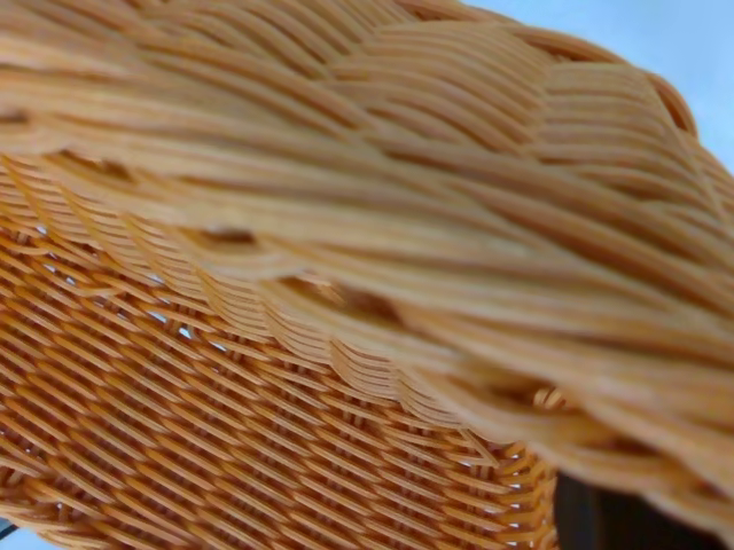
Quick sanity check: the surface at x=63, y=456 more than 30 cm out from the camera?

No.

The surface at x=680, y=37: less than 10 cm from camera?

No.

Work out how far the surface at x=720, y=89 is from the camera's viewpoint.

23.4 cm.

